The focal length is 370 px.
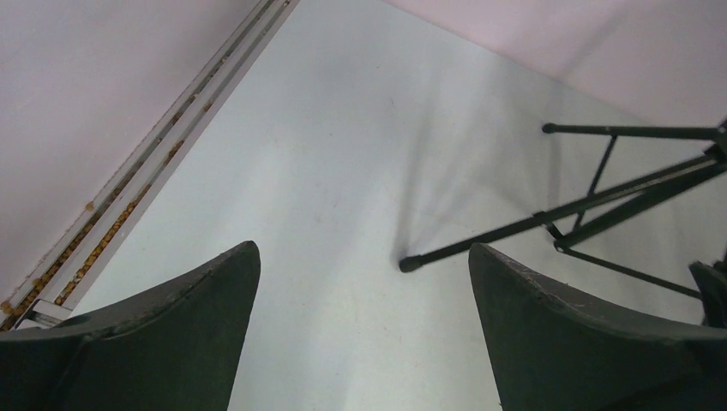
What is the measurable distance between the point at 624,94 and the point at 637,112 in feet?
0.18

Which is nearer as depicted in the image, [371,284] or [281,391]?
[281,391]

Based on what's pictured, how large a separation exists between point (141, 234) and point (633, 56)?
0.79 metres

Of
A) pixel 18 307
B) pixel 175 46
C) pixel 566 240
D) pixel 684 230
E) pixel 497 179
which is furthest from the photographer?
pixel 684 230

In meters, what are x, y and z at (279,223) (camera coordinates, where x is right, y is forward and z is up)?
(-0.098, 0.423, -0.019)

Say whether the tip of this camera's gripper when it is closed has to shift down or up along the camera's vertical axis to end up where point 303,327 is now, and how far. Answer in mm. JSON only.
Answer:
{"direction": "down", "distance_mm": 107}

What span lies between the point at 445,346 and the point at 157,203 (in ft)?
1.16

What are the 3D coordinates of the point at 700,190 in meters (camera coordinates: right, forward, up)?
(0.611, 0.664, 0.029)

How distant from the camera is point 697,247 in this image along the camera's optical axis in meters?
0.59

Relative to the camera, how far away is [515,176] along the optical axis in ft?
1.82

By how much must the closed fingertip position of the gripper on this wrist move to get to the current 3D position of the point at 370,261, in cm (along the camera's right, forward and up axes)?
(0.8, 28.2, -4.7)

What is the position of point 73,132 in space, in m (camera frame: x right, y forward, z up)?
(-0.285, 0.355, 0.073)

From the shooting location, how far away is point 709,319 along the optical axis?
375 millimetres

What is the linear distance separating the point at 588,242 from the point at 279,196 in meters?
0.45

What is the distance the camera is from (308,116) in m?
0.51

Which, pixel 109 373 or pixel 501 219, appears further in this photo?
pixel 501 219

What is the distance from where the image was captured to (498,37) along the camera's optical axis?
669 millimetres

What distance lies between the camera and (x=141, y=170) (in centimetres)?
44.2

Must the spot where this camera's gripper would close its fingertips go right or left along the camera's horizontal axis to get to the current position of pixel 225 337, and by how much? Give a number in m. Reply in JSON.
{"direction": "left", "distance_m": 0.042}

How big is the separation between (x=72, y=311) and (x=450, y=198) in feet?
1.43

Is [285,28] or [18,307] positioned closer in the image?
[18,307]

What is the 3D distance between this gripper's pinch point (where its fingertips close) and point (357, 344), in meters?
0.27

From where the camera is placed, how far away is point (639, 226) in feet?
1.90

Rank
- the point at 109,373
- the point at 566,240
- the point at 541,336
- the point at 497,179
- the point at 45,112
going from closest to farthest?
the point at 109,373 < the point at 541,336 < the point at 45,112 < the point at 566,240 < the point at 497,179

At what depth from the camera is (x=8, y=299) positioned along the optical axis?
349 mm

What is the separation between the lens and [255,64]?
0.52m

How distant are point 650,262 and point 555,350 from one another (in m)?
0.61
